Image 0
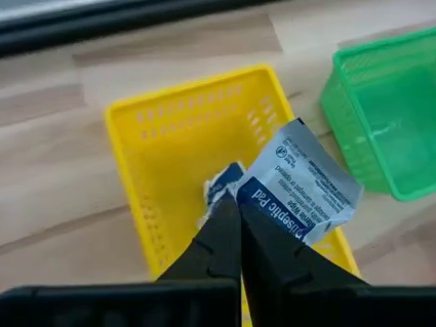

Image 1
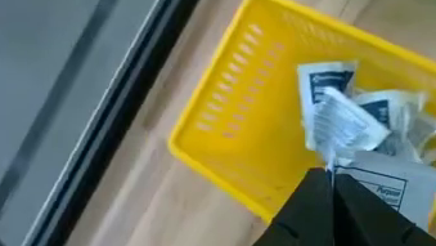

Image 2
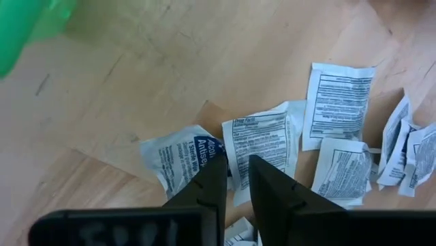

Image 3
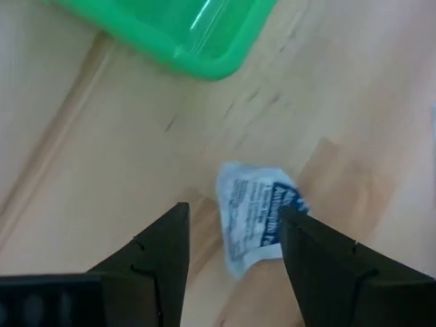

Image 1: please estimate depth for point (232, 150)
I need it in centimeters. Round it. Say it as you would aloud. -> thirty centimetres
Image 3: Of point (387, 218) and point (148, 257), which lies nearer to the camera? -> point (148, 257)
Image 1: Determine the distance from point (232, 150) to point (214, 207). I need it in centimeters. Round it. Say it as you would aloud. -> five centimetres
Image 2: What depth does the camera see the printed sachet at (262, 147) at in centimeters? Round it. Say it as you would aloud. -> twelve centimetres
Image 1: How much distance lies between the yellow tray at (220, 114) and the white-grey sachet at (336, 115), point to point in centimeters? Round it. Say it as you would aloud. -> eight centimetres
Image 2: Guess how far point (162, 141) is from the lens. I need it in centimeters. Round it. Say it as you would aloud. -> ten centimetres
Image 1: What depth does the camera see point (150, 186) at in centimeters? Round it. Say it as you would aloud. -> thirty-four centimetres
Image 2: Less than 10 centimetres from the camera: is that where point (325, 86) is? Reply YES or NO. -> NO
